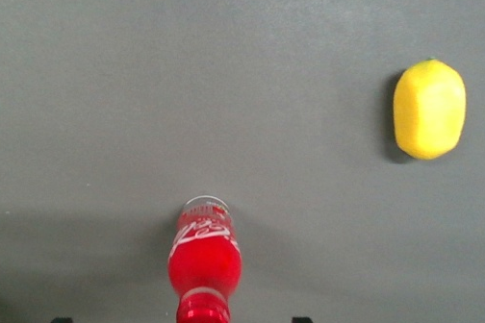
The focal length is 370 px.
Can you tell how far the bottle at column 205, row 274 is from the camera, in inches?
approximately 9 in
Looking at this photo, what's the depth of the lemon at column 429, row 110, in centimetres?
approximately 29 cm
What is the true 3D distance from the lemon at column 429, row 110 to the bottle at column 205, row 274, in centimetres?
approximately 23 cm
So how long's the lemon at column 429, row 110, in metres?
approximately 0.08 m
